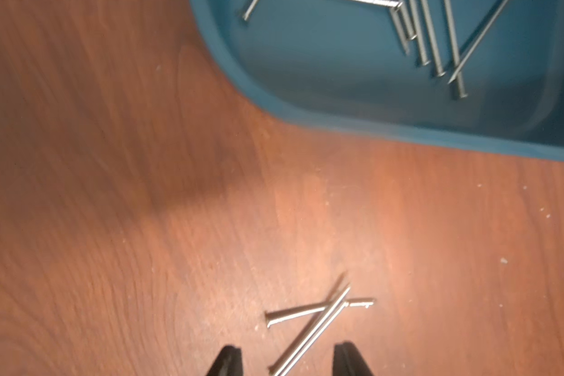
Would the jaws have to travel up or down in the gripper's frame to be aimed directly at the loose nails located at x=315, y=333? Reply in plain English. Move the gripper down.
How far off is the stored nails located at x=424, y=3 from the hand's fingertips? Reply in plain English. About 20.2 centimeters straight-line.
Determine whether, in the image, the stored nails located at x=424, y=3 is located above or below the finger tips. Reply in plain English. In the image, the stored nails located at x=424, y=3 is above the finger tips.
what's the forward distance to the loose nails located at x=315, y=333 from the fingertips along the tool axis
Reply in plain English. Around 7.6 centimeters forward.
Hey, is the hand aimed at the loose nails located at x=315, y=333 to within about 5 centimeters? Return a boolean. False
